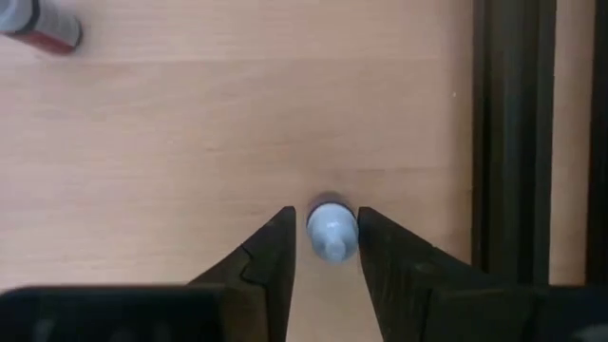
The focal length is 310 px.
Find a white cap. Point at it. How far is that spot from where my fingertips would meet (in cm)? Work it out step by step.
Where the fingertips would meet: at (333, 224), depth ≈ 10.9 cm
White cap: at (332, 237), depth ≈ 9.9 cm
Forward = object depth - fingertip depth = 9.9 - 10.9 = -1.0 cm
Right of the fingertips ≈ -0.2 cm
Down from the fingertips ≈ 0.3 cm
Straight-line distance = sqrt(forward^2 + right^2 + down^2) = sqrt((-1.0)^2 + (-0.2)^2 + 0.3^2) = 1.1 cm
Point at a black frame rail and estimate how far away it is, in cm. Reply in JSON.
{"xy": [514, 142], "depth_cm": 11.9}
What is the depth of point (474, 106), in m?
0.133
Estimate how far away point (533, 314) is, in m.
0.037
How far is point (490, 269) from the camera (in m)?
0.127
